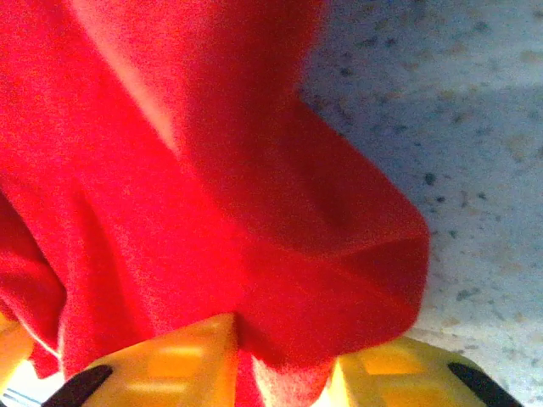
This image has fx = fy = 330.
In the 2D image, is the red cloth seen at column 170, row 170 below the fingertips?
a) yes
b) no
b
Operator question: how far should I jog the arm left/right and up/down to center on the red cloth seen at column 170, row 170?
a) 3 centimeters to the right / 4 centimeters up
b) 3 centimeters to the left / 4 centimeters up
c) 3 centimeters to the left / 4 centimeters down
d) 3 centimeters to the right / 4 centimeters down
b
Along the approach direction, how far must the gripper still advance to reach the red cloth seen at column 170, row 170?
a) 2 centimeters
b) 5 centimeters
a
